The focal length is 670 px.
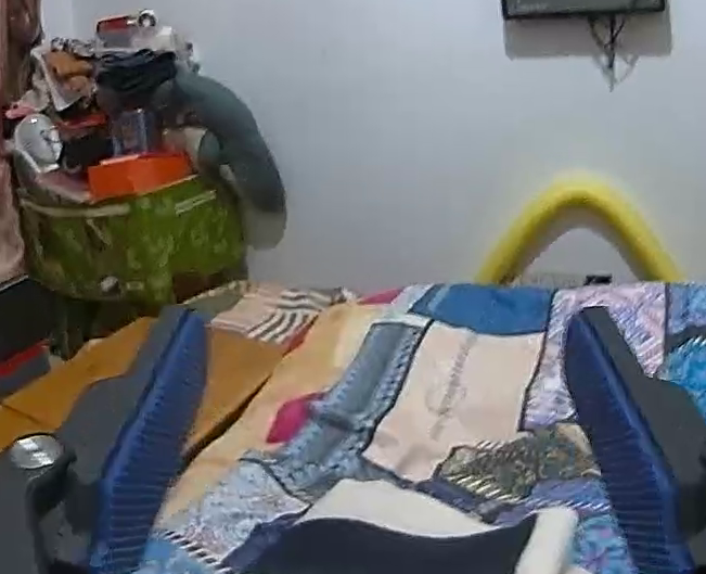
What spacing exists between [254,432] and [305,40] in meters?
1.293

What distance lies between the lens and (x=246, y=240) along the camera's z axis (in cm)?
211.6

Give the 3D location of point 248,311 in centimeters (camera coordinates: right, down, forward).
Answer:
(-19.9, 5.1, 127.6)

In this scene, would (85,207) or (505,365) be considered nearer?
(505,365)

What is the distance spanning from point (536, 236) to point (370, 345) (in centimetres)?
91.2

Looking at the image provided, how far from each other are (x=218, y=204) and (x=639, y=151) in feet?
3.853

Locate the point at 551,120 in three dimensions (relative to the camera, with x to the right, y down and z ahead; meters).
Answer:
(0.498, -0.406, 1.586)

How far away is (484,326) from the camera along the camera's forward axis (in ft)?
3.178

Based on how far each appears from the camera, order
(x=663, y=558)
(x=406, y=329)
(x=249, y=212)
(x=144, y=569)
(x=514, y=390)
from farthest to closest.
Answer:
(x=249, y=212) → (x=406, y=329) → (x=514, y=390) → (x=144, y=569) → (x=663, y=558)

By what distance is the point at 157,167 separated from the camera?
5.619 ft

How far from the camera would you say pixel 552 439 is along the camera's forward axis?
711mm

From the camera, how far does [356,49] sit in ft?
5.683

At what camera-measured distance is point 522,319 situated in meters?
0.961

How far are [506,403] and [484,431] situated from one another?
0.049 meters

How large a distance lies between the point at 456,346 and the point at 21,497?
2.834 feet

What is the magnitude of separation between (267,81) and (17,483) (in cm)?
192.0

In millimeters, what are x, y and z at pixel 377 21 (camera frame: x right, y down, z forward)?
(64, -700, 1673)

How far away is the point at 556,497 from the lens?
22.91 inches

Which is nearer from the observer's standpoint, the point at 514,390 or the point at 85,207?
the point at 514,390

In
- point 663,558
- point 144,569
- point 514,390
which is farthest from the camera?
point 514,390

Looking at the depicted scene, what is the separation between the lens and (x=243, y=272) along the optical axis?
2.141m

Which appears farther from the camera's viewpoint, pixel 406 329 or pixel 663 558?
pixel 406 329

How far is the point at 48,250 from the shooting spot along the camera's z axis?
1842mm
